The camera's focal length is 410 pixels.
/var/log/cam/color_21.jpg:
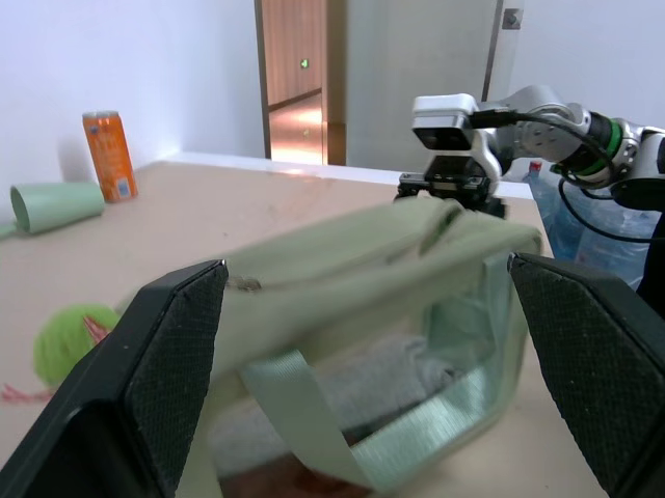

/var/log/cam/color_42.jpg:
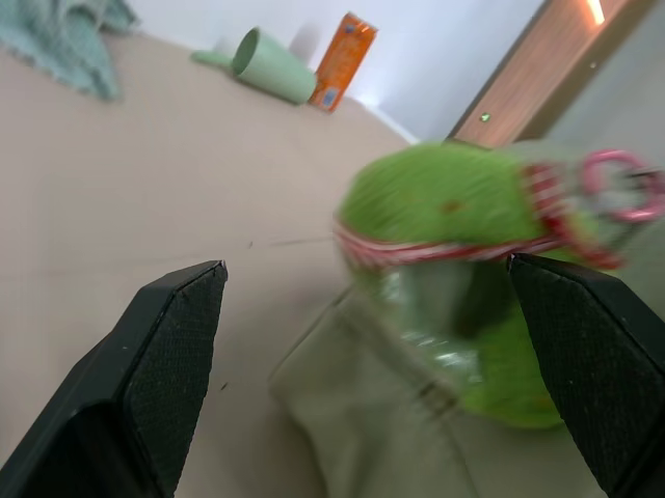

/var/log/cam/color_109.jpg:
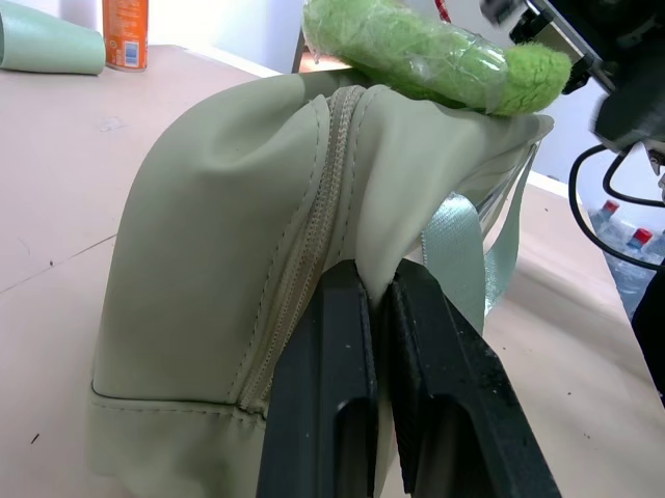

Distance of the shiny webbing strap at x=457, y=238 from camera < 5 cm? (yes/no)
No.

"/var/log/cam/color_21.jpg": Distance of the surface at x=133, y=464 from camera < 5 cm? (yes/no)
No.

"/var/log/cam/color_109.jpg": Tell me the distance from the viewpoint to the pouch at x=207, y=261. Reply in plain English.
I'd say 9.5 cm.

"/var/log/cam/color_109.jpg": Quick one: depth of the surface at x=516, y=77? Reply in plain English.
I'd estimate 10.9 cm.

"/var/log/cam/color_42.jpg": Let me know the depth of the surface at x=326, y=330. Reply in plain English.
Somewhere near 17.9 cm.

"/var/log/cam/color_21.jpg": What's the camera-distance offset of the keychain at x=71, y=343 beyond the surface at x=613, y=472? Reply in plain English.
The keychain at x=71, y=343 is 13.7 cm farther back.

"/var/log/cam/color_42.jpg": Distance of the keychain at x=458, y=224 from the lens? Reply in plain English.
10.2 cm from the camera.

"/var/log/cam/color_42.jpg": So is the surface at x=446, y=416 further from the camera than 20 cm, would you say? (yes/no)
No.

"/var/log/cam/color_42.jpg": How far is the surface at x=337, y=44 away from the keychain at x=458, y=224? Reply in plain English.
Close to 60.8 cm.

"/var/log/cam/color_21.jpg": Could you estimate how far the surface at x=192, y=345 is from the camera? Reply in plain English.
Close to 7.9 cm.

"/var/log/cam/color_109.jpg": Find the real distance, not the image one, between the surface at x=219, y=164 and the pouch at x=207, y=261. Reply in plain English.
About 2.2 cm.

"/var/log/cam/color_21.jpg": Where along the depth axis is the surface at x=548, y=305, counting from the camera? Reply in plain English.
Close to 8.6 cm.

